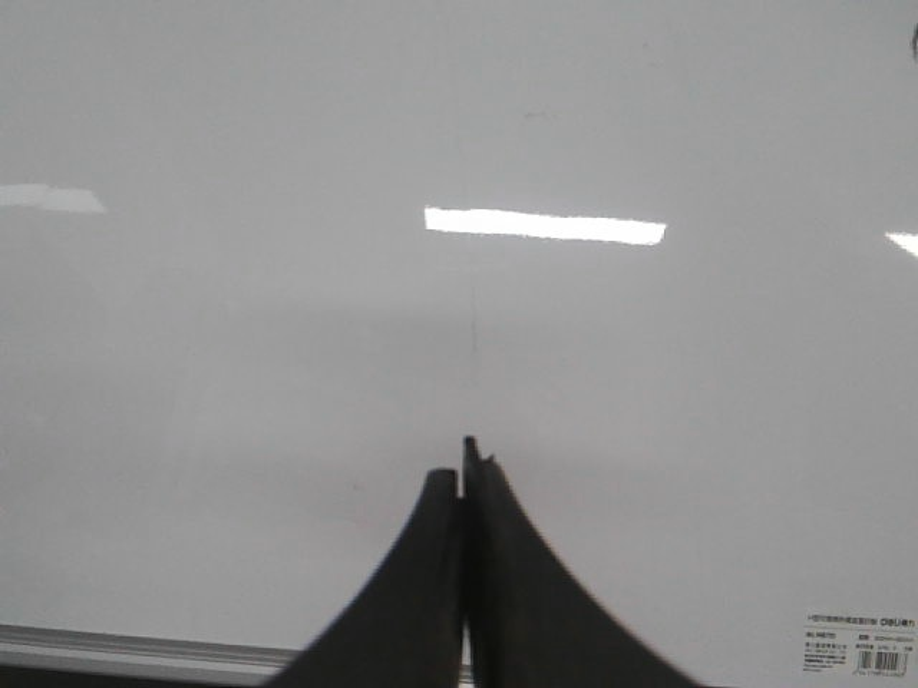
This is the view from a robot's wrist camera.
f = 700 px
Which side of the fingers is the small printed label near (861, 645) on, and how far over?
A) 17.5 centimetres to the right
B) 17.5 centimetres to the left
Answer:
A
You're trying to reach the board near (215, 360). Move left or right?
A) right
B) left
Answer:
B
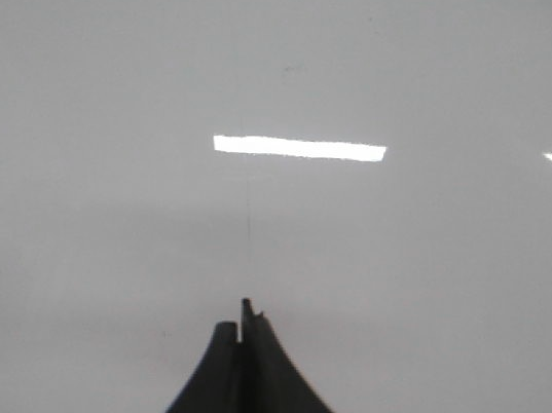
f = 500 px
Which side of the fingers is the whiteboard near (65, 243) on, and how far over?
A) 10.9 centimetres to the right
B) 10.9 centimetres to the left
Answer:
B
